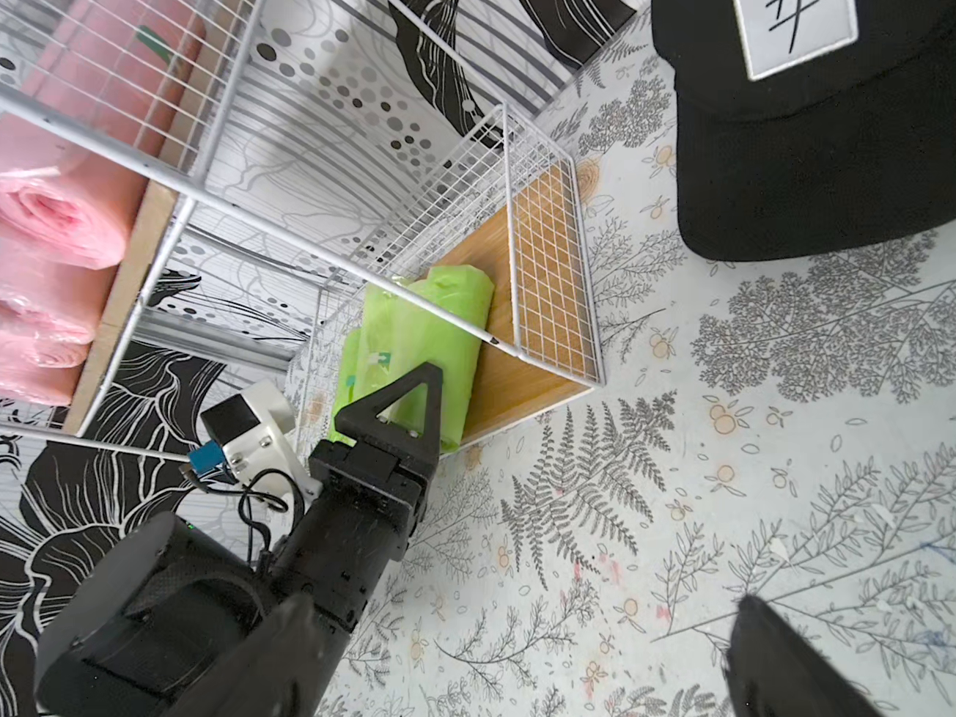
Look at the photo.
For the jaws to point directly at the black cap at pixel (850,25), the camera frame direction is up.
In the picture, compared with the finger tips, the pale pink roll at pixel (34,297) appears higher.
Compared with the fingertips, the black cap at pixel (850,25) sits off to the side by 149 millimetres to the right.
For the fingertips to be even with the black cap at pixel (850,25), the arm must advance 204 millimetres.
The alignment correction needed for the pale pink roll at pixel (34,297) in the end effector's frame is 221 millimetres to the left and 6 millimetres up.
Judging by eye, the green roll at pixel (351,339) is 505 millimetres from the camera.
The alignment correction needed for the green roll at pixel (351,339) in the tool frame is 180 millimetres to the left and 136 millimetres down.
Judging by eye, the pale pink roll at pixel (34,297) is 220 millimetres from the camera.
